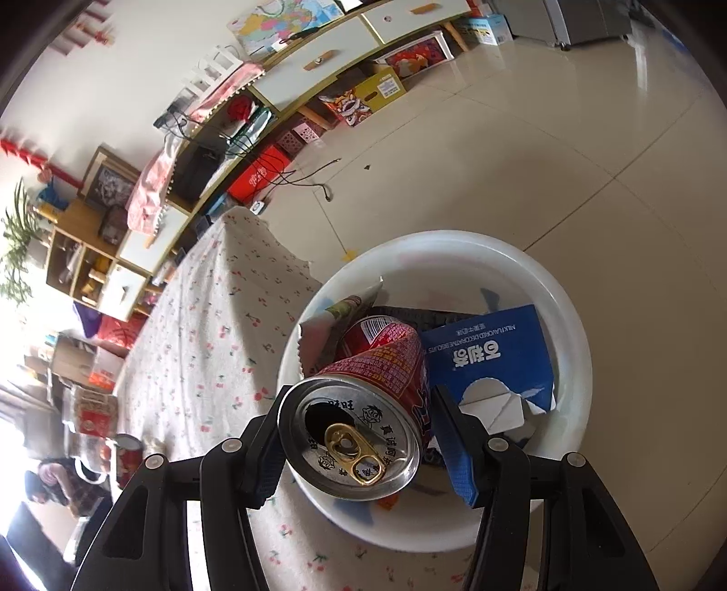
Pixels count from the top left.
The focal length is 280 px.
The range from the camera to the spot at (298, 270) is 427 millimetres.
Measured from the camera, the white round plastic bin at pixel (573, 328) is 110 millimetres away.
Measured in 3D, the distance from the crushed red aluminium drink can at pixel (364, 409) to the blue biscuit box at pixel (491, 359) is 89 millimetres.
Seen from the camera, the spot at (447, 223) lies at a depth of 529 millimetres.
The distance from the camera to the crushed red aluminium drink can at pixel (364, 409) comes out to 83 millimetres.
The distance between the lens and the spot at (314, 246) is 719 millimetres.
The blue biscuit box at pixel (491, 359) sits 139 millimetres from the camera.
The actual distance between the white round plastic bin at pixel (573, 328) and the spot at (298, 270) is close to 388 millimetres.
